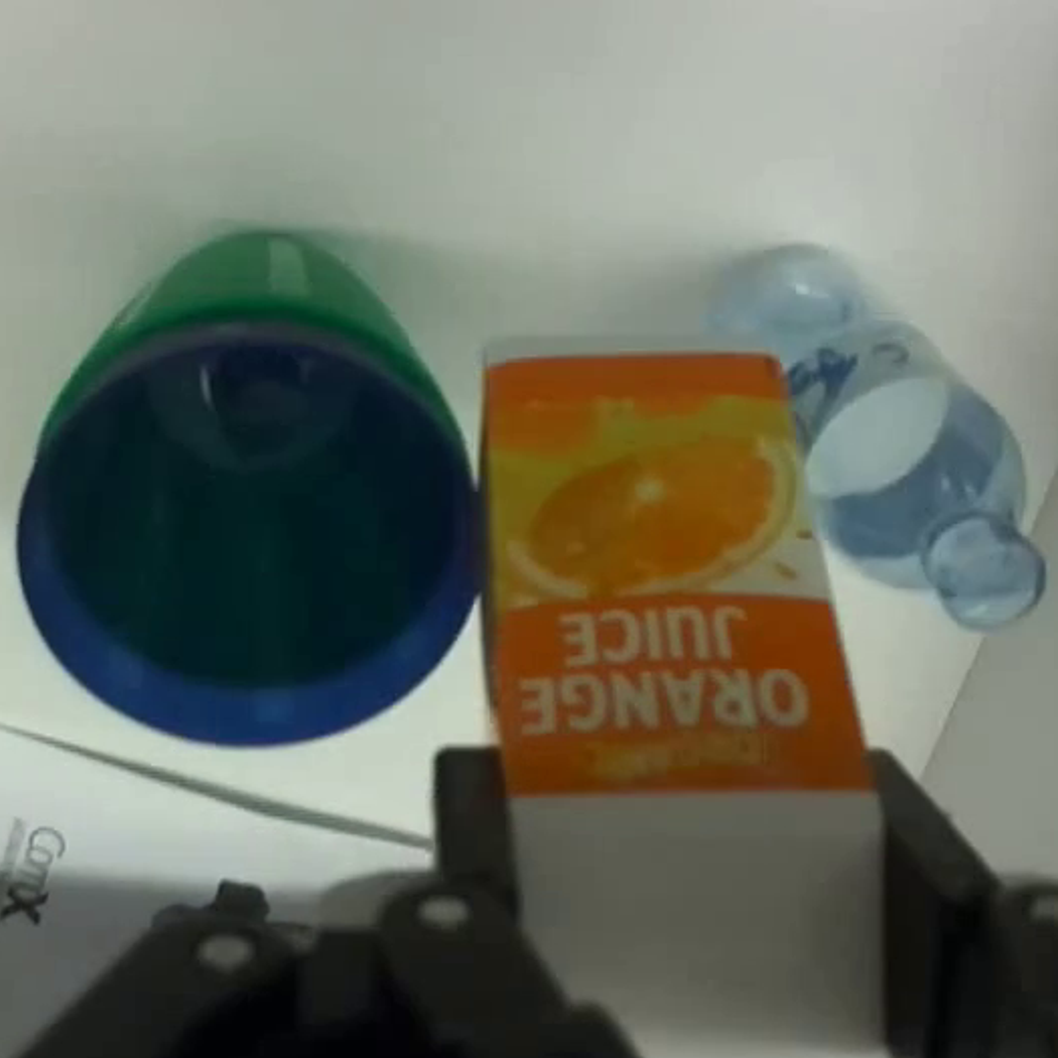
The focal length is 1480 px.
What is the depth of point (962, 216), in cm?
31.2
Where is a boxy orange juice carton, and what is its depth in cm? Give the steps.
Pixel: (676, 720)
Opposite edges: (508, 784), (859, 732)
Span in pixels = √((859 − 508)² + (784 − 732)²) = 355 px
Physical span ≈ 3.8 cm
Depth = focal length × physical span ÷ span in pixels = 1480 × 3.8 ÷ 355 = 15.8 cm
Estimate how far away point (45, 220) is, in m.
0.31
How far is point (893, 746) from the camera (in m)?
0.38
